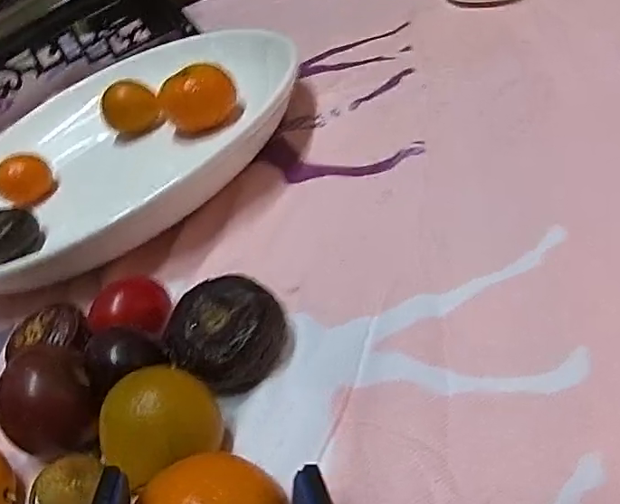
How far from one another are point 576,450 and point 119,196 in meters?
0.25

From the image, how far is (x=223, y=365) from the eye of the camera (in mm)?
168

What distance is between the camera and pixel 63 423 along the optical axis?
16.0cm

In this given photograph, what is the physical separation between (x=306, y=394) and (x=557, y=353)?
7.8 centimetres

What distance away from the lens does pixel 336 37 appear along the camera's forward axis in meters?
0.39

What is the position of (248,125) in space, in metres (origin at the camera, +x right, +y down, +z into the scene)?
(-0.025, -0.055, 0.237)

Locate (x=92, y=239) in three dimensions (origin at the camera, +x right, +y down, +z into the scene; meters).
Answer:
(-0.086, -0.007, 0.211)

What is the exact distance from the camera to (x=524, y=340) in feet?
0.52

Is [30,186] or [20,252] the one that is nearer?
[20,252]

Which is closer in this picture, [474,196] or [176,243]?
[474,196]

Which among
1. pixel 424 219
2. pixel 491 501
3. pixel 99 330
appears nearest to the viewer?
pixel 491 501

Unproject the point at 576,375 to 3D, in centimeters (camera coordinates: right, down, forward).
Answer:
(7.8, 3.2, 14.4)

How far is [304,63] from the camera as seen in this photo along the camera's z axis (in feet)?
1.20

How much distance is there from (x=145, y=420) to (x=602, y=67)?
0.28 meters

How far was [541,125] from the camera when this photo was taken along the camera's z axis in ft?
0.78

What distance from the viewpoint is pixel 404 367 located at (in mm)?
165

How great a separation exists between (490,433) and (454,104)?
181mm

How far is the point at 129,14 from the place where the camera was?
51.4cm

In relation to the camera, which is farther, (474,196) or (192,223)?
(192,223)

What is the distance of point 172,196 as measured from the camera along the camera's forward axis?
0.22 metres

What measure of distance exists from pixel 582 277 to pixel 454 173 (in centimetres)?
7.8

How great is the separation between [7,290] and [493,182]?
0.22m

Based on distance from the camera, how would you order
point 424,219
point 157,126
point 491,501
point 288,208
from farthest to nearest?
1. point 157,126
2. point 288,208
3. point 424,219
4. point 491,501
